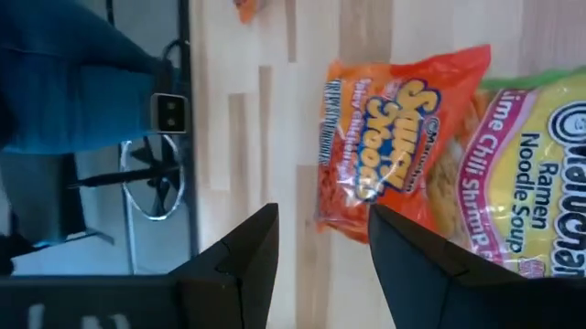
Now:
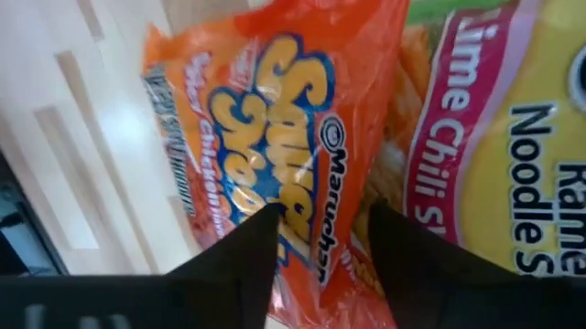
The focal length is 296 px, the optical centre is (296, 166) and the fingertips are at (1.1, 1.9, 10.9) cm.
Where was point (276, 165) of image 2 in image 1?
[396, 138]
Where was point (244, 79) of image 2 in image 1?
[389, 95]
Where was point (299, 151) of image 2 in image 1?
[411, 132]
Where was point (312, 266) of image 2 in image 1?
[403, 190]
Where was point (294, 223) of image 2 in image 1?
[396, 171]
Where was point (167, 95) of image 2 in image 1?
[336, 95]
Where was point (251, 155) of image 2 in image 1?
[383, 131]
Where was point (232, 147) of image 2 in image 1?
[372, 126]
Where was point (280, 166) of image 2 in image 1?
[397, 139]
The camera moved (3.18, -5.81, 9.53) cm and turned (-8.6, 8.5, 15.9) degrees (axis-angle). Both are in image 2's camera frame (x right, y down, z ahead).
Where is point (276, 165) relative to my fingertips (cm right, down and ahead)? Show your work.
In image 1: (396, 138)
Lens distortion: small
Corrected for the turn = (396, 138) rotated by (8.6, -8.5, -15.9) degrees = (334, 74)
Shift in y = 74 - 165 = -91 px
Pixels from centre = 74 - 166 = -92 px
Depth = (focal length * move down - pixels from centre * move ahead) / shift = (296 * (-5.81) - (-92) * 9.53) / (-91) = (-1719.76 - (-876.76)) / (-91) = -843 / (-91) = 9.3 cm
Right of the camera = (x - centre x) * depth / focal length = (276 - 296) * 9.3 / 296 = -0.6 cm
Down from the camera = (y - centre y) * depth / focal length = (165 - 166) * 9.3 / 296 = 0.0 cm
Offset = (right, down, depth) - fingertips = (-0.6, 0.0, 9.3) - (1.1, 1.9, 10.9) = (-1.7, -1.9, -1.6) cm
Between the fingers? no
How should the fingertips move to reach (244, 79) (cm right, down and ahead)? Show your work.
In image 1: (389, 95)
Lens distortion: small
Corrected for the turn = (389, 95) rotated by (8.6, -8.5, -15.9) degrees = (317, 32)
Shift in x = 317 - 244 = 73 px
Pixels from centre = 317 - 296 = 21 px
Depth = (focal length * move right - pixels from centre * move ahead) / shift = (296 * 3.18 - 21 * 9.53) / 73 = (941.28 - 200.13) / 73 = 741.15 / 73 = 10.2 cm
Right of the camera = (x - centre x) * depth / focal length = (244 - 296) * 10.2 / 296 = -1.8 cm
Down from the camera = (y - centre y) * depth / focal length = (79 - 166) * 10.2 / 296 = -3.0 cm
Offset = (right, down, depth) - fingertips = (-1.8, -3.0, 10.2) - (1.1, 1.9, 10.9) = (-2.9, -4.9, -0.7) cm
Between the fingers? no
